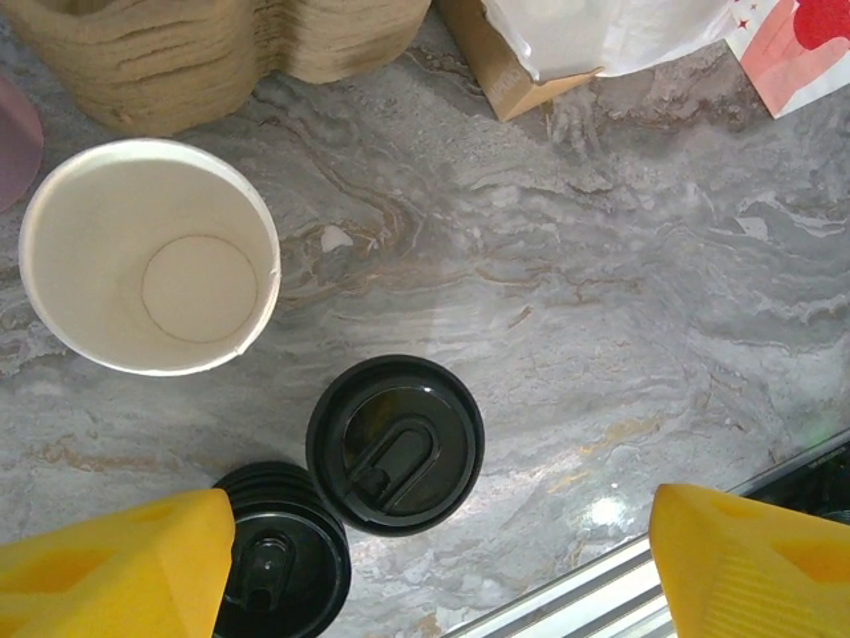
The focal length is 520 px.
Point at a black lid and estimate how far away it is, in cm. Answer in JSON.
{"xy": [396, 428], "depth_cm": 24.5}
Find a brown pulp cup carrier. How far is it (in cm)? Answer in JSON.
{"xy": [152, 67], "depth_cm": 23.5}
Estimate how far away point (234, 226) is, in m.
0.257
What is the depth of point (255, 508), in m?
0.267
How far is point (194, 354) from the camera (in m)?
0.207
